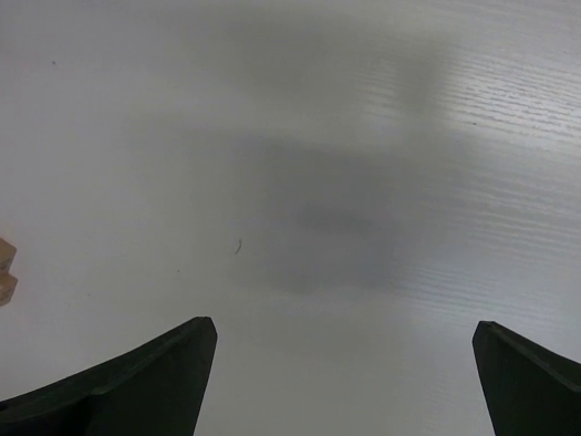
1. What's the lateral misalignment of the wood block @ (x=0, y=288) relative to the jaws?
9.9 inches to the left
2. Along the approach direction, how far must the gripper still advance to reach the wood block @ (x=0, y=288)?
around 4.6 inches
